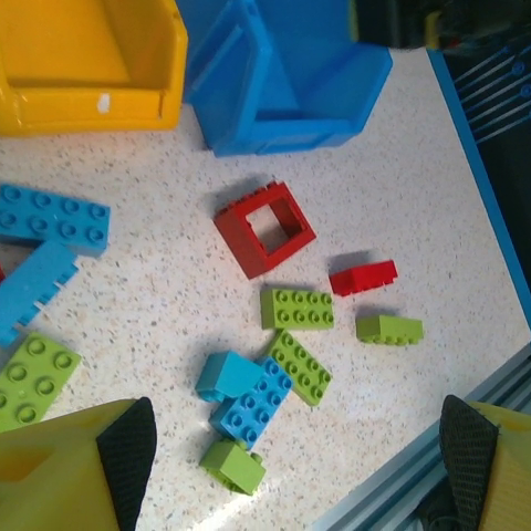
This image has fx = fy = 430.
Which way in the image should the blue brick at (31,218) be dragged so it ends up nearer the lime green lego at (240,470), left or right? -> Right.
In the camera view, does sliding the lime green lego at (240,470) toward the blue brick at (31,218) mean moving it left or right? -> Left.
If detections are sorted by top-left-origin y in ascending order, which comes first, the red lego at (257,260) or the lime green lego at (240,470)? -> The red lego.
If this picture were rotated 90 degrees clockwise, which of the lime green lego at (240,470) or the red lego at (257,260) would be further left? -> The lime green lego.
